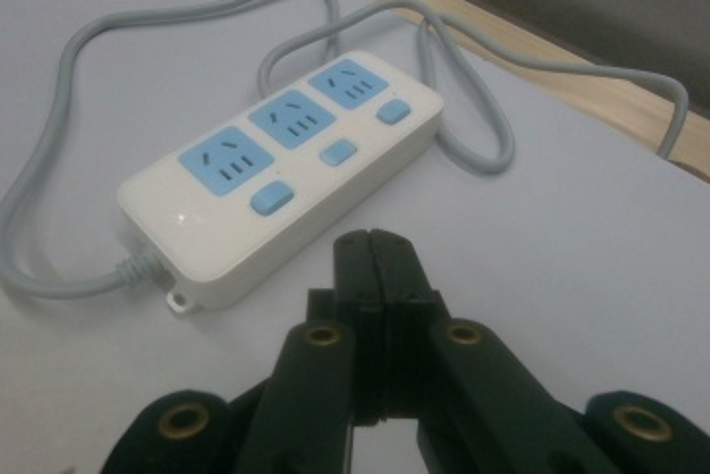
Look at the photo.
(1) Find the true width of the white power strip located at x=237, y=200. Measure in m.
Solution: Somewhere near 0.073 m.
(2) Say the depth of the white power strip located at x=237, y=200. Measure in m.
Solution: Looks like 0.189 m.
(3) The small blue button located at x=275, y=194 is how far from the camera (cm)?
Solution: 19.0 cm or so.
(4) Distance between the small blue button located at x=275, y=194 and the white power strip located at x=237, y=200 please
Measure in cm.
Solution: Best guess: 1.7 cm.
